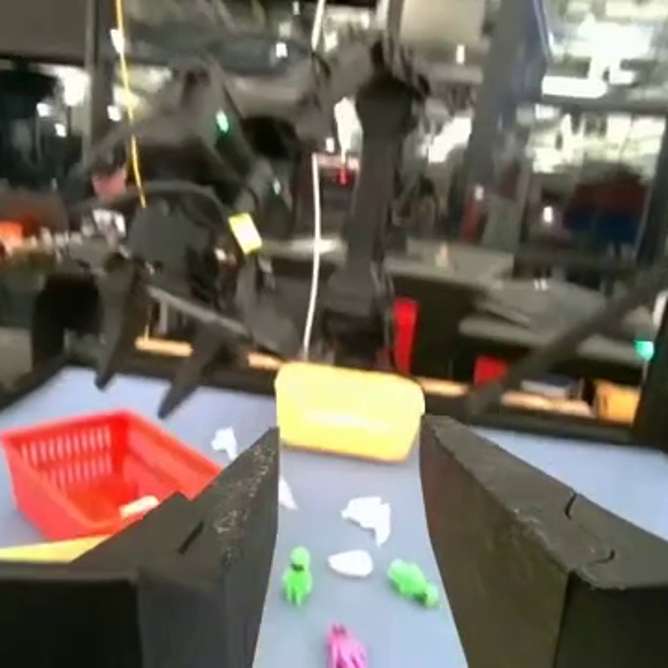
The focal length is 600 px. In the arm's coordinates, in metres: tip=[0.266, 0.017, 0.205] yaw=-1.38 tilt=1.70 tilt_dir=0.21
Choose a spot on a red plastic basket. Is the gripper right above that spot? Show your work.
Red plastic basket: pixel (101, 461)
Spot straight below the gripper: below the image
Gap right in the image ~ -0.141 m
Gap up in the image ~ 0.374 m
Image right, in the arm's axes = (cos(yaw), sin(yaw)) = (cos(-1.38), sin(-1.38)) = (0.190, -0.982)
Image up, in the arm's axes = (-sin(yaw), cos(yaw)) = (0.982, 0.190)
Move = gap right * image right + gap up * image up = -0.141 * (0.190, -0.982) + 0.374 * (0.982, 0.190) = (0.340, 0.210) m
Target = tip + move = (0.266, 0.017) + (0.340, 0.210) = (0.606, 0.227) m
Distance to move = sqrt(0.340**2 + 0.210**2) = 0.400 m
Lined up (within 0.02 m)? 0.400 >= 0.02, so no
